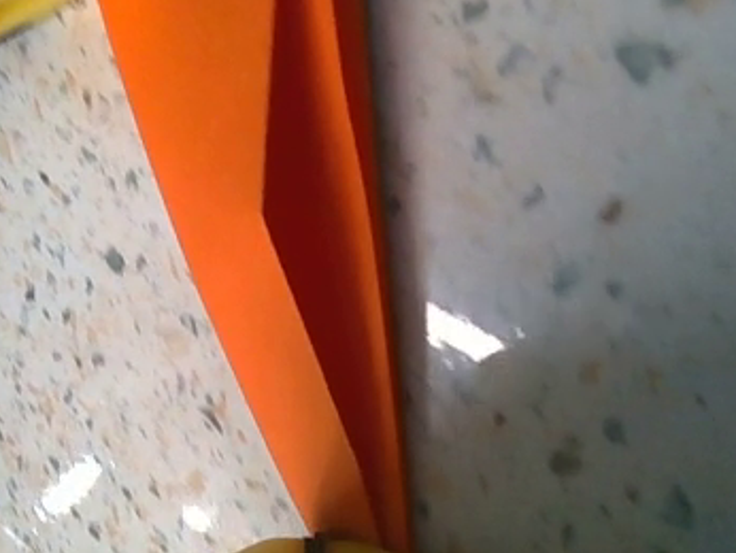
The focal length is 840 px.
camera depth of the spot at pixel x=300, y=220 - 81 mm
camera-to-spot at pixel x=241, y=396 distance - 99 mm
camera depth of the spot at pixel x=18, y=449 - 136 mm
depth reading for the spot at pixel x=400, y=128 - 77 mm
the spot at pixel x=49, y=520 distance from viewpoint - 135 mm
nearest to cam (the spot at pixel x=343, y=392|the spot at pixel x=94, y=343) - The spot at pixel x=343, y=392
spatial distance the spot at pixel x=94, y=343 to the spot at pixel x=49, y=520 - 39 mm
